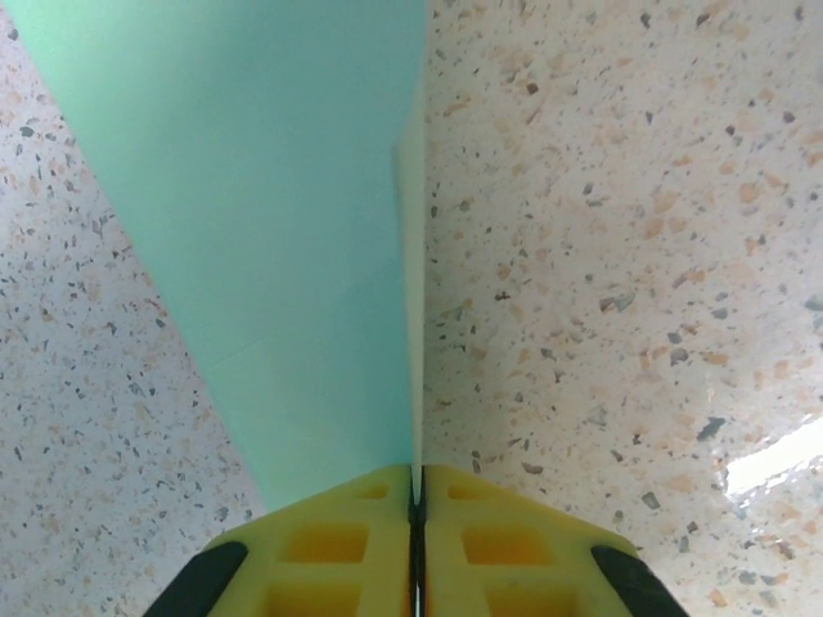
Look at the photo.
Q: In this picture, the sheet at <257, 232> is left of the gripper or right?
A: My answer: left.
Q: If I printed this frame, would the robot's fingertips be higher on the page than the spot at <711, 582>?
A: Yes.
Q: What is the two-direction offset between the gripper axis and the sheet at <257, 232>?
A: It's 3.6 cm left and 3.7 cm up in the gripper's frame.
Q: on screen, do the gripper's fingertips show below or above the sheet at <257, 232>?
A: The gripper's fingertips appear below the sheet at <257, 232> in the shot.
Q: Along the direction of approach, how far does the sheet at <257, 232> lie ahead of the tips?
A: Something like 4.0 cm.
